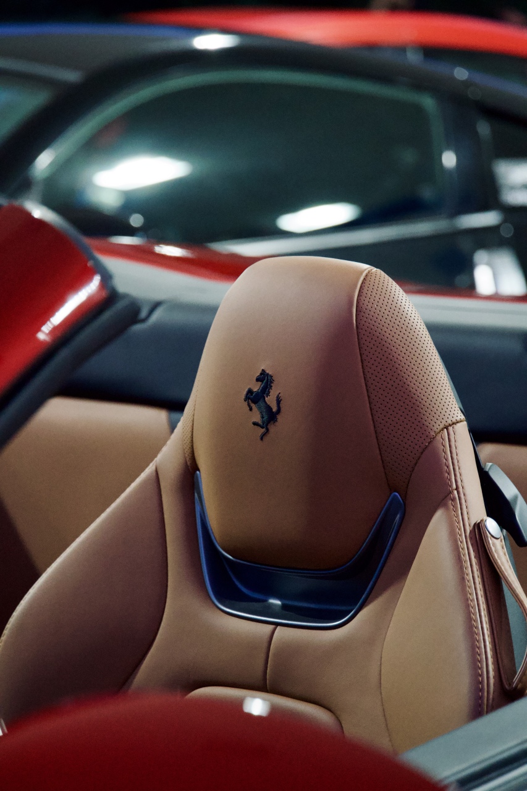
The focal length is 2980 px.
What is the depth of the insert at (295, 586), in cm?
280.3
